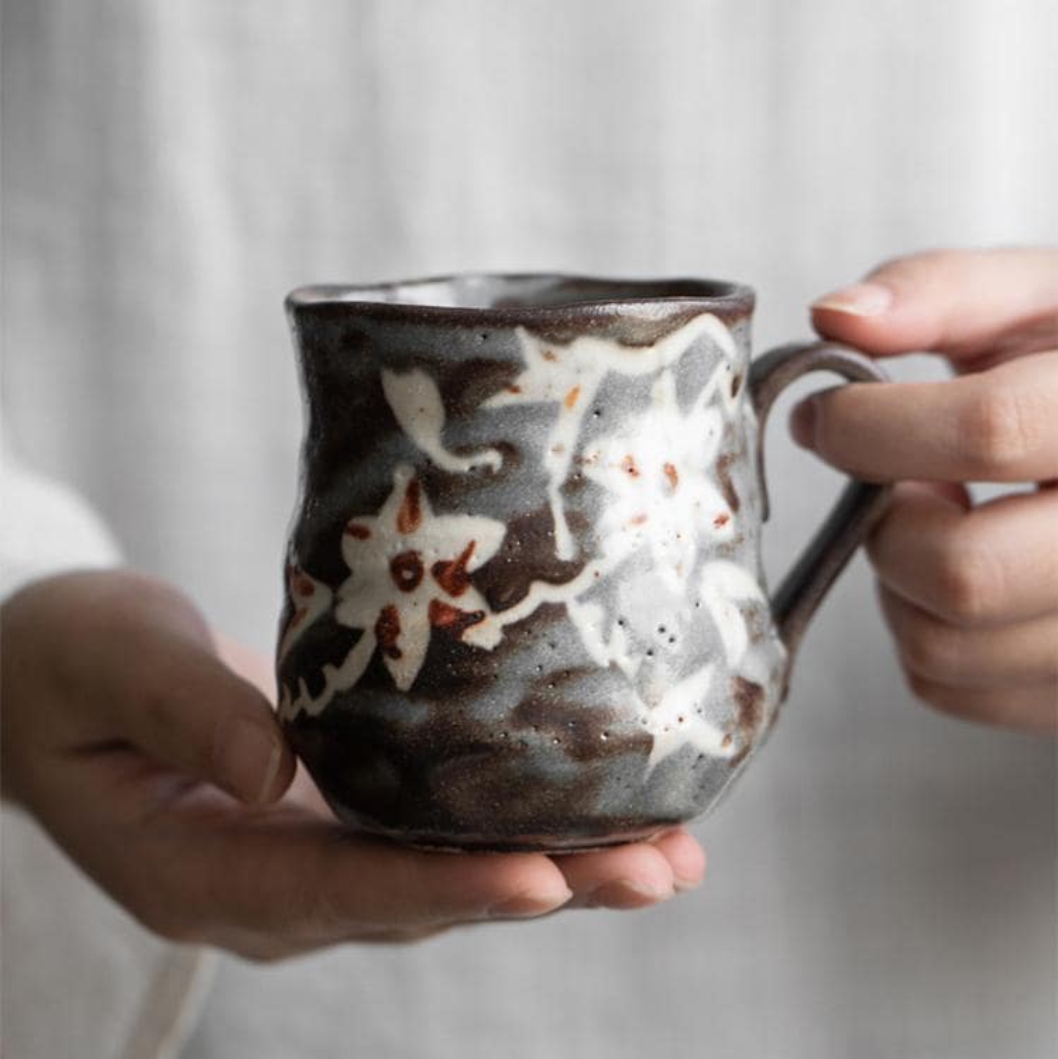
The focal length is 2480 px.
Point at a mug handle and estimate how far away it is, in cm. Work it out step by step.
Pixel: (851, 499)
Endpoints: (792, 657), (811, 344)
Apparent size = √((811 − 792)² + (657 − 344)²) = 314 px
Actual size ≈ 5.7 cm
Distance from the camera = focal length × actual size / apparent size = 2480 × 5.7 / 314 = 45.0 cm
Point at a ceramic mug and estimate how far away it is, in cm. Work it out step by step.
Pixel: (540, 554)
Endpoints: (477, 846), (600, 279)
Apparent size = √((600 − 477)² + (846 − 279)²) = 580 px
Actual size ≈ 9.4 cm
Distance from the camera = focal length × actual size / apparent size = 2480 × 9.4 / 580 = 40.2 cm
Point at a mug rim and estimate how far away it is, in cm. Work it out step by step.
Pixel: (531, 313)
Endpoints: (285, 301), (755, 296)
Apparent size = √((755 − 285)² + (301 − 296)²) = 470 px
Actual size ≈ 7.9 cm
Distance from the camera = focal length × actual size / apparent size = 2480 × 7.9 / 470 = 41.7 cm
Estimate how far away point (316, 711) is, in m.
0.412
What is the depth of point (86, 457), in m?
0.610
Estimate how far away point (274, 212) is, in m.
0.589
